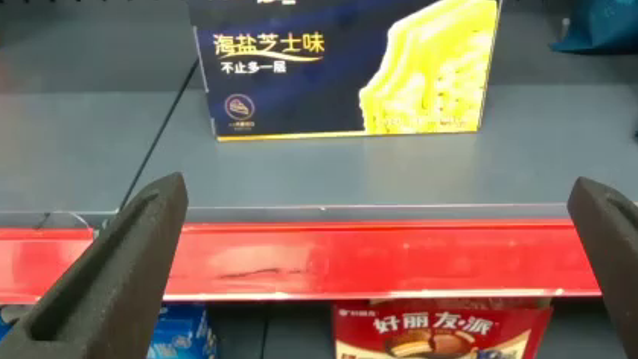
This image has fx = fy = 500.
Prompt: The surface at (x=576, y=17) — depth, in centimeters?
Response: Approximately 42.2 cm.

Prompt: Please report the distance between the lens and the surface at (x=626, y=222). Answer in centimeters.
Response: Approximately 10.0 cm.

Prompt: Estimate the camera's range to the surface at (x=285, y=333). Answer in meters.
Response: Approximately 0.640 m.

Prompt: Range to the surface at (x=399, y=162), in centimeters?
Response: Approximately 29.3 cm.

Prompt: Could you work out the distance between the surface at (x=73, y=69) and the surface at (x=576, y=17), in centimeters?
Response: Approximately 41.8 cm.

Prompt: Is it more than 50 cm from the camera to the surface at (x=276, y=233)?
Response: No.

